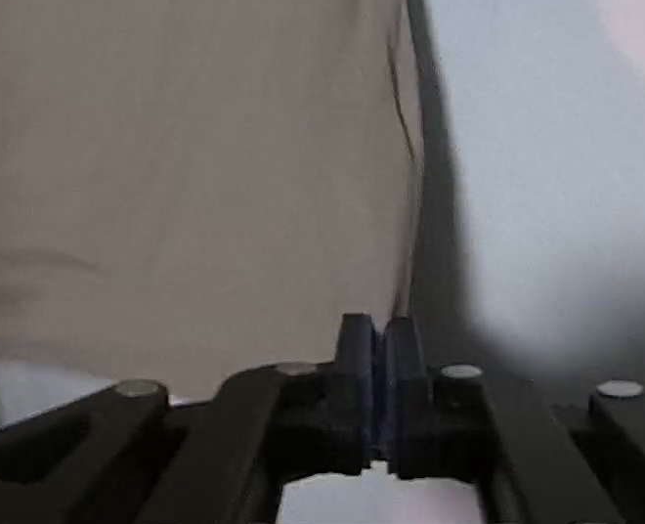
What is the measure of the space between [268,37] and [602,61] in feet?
0.38

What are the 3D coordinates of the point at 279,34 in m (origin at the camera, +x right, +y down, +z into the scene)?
(-0.015, -0.077, 0.238)

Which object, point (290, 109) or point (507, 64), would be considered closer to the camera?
point (507, 64)

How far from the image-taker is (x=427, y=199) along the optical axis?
0.21 metres

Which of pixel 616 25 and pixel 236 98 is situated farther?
pixel 236 98

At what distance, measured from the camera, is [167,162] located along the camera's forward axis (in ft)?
0.86

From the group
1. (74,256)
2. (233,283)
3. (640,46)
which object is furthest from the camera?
(74,256)

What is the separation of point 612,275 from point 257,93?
132 millimetres

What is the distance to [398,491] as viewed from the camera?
0.21m

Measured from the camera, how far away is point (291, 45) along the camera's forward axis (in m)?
0.23

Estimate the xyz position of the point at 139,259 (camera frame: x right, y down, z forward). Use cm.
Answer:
(-6.9, 0.0, 26.8)

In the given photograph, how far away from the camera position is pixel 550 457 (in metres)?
0.08

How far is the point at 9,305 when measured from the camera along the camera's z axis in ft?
1.03

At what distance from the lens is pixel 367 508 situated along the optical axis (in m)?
0.21

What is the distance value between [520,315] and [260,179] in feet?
0.32

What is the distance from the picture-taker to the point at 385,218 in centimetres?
21.2

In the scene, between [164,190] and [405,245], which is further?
[164,190]

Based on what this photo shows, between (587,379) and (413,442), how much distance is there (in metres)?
0.10

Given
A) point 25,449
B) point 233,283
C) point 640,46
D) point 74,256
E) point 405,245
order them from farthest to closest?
point 74,256, point 233,283, point 405,245, point 640,46, point 25,449

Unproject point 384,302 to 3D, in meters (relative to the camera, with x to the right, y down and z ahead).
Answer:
(0.018, 0.012, 0.210)

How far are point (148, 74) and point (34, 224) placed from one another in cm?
8.9

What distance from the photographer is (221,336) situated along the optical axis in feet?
0.80
